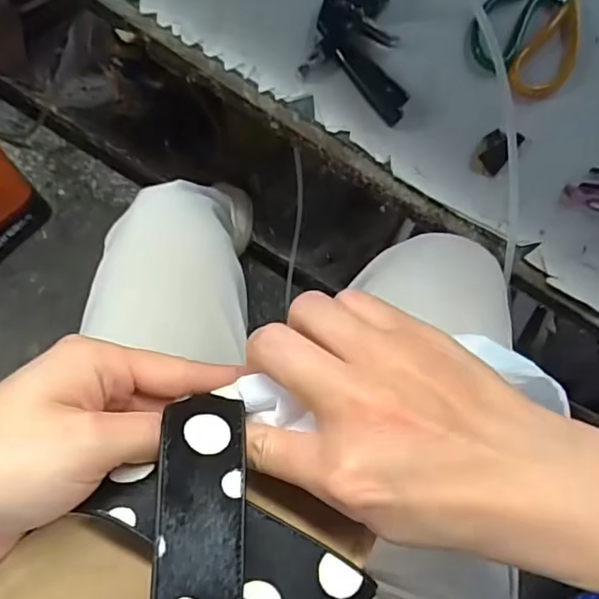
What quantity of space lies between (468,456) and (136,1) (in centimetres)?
51.3

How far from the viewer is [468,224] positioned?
520 millimetres

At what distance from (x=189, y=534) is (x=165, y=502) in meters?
0.014

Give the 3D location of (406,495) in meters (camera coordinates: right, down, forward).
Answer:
(0.035, 0.064, 0.173)

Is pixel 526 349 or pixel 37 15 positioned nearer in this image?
pixel 526 349

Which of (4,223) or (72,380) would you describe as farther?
(4,223)

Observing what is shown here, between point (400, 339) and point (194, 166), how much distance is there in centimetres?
74.1

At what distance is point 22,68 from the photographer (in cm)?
90.5

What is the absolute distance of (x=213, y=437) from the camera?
0.207 meters

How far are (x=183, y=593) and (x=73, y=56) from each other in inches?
38.09

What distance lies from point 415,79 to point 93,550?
48.1cm

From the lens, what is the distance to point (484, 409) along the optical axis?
18.8 cm

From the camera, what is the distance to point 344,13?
20.70 inches

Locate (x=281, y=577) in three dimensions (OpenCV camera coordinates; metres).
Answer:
(-0.006, 0.101, 0.189)

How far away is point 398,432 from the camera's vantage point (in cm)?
17.5

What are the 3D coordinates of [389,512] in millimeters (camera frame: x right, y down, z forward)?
(30, 70, 173)

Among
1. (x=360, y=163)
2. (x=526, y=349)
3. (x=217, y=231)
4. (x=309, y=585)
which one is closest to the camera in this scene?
(x=309, y=585)

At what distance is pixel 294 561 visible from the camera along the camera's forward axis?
192 mm

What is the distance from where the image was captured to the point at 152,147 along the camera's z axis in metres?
0.884

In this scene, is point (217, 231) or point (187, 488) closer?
point (187, 488)

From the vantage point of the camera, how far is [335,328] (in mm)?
205

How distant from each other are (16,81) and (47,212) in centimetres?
19.9

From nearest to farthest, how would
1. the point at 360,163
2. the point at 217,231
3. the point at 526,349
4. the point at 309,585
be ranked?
the point at 309,585 < the point at 217,231 < the point at 360,163 < the point at 526,349
